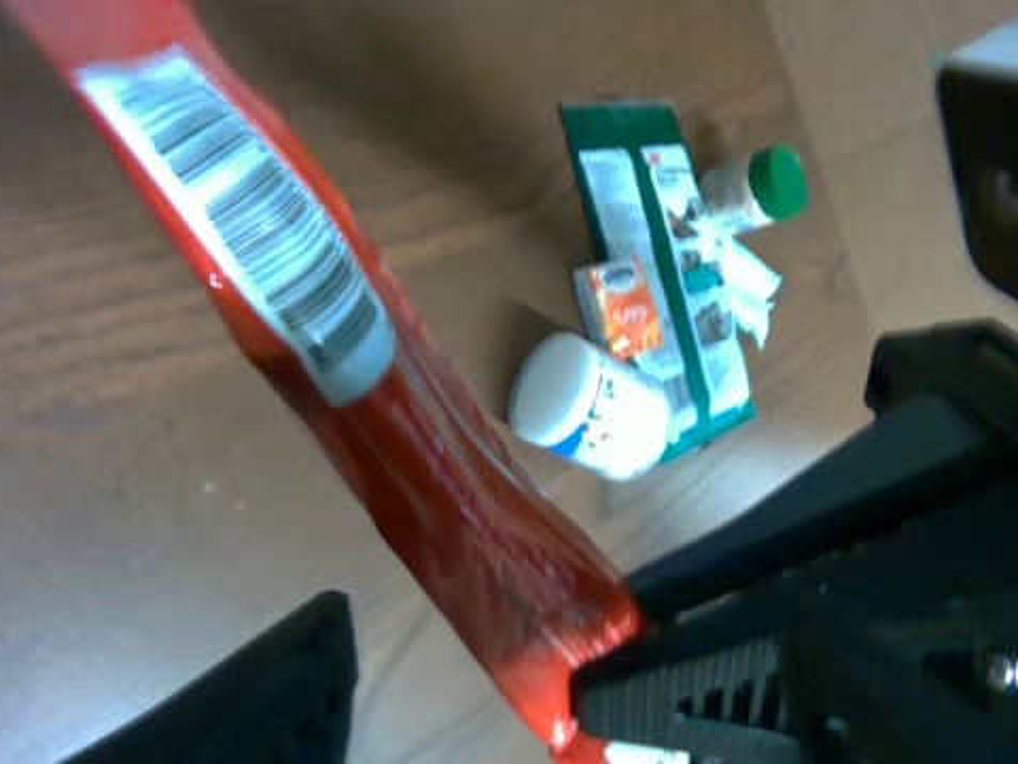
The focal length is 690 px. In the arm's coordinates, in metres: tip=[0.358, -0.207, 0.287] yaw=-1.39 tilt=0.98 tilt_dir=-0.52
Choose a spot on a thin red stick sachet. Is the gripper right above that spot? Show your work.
Thin red stick sachet: pixel (507, 565)
Where the gripper would land: (532, 623)
Error right in the image: about -0.005 m
Error up in the image: about 0.008 m
Image right, in the arm's axes = (cos(yaw), sin(yaw)) = (cos(-1.39), sin(-1.39)) = (0.180, -0.984)
Image up, in the arm's axes = (-sin(yaw), cos(yaw)) = (0.984, 0.180)
Move = error right * image right + error up * image up = -0.005 * (0.180, -0.984) + 0.008 * (0.984, 0.180) = (0.007, 0.006) m
New position = tip + move = (0.358, -0.207) + (0.007, 0.006) = (0.365, -0.201) m
Distance to move = sqrt(0.007^2 + 0.006^2) = 0.009 m
Lined up (within 0.02 m)? 0.009 < 0.02, so yes
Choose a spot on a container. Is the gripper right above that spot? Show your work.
Container: pixel (588, 406)
Where the gripper would land: (532, 623)
Error right in the image: about 0.231 m
Error up in the image: about 0.096 m
Image right, in the arm's axes = (cos(yaw), sin(yaw)) = (cos(-1.39), sin(-1.39)) = (0.180, -0.984)
Image up, in the arm's axes = (-sin(yaw), cos(yaw)) = (0.984, 0.180)
Move = error right * image right + error up * image up = 0.231 * (0.180, -0.984) + 0.096 * (0.984, 0.180) = (0.136, -0.210) m
New position = tip + move = (0.358, -0.207) + (0.136, -0.210) = (0.494, -0.417) m
Distance to move = sqrt(0.136^2 + (-0.210)^2) = 0.250 m
Lined up (within 0.02 m)? 0.250 >= 0.02, so no
